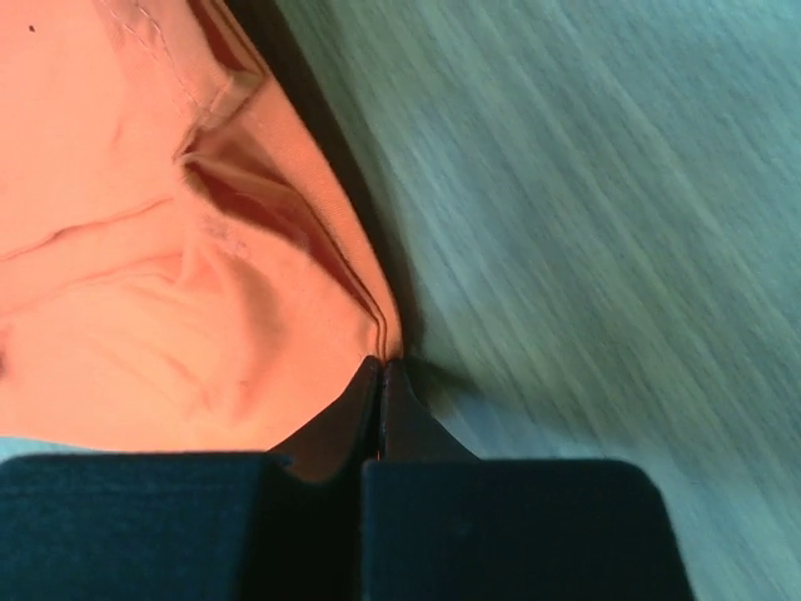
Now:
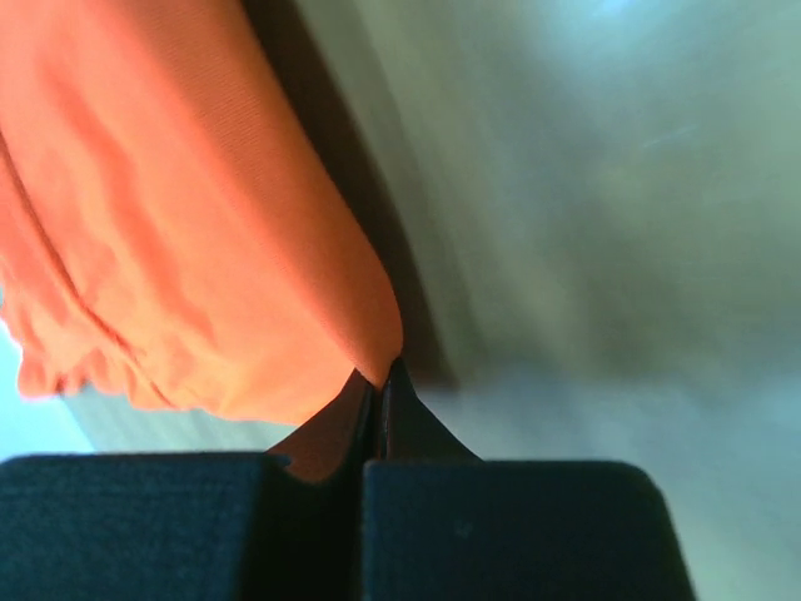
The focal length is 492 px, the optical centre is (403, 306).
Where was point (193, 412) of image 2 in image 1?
hidden
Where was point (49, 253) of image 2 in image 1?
out of view
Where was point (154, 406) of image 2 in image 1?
hidden
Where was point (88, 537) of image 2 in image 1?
on the gripper
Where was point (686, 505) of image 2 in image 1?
hidden
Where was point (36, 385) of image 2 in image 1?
out of view
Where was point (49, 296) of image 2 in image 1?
out of view
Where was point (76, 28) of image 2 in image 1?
out of view
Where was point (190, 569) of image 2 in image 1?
on the gripper
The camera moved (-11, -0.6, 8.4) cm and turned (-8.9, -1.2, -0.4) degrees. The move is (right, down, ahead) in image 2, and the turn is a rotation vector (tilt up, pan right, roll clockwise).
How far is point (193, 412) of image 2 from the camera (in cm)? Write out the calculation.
Same point in image 1: hidden, so can't triangulate
Estimated depth: about 28.4 cm
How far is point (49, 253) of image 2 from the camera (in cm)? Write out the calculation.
Same point in image 1: out of view, so can't triangulate
Estimated depth: about 26.6 cm
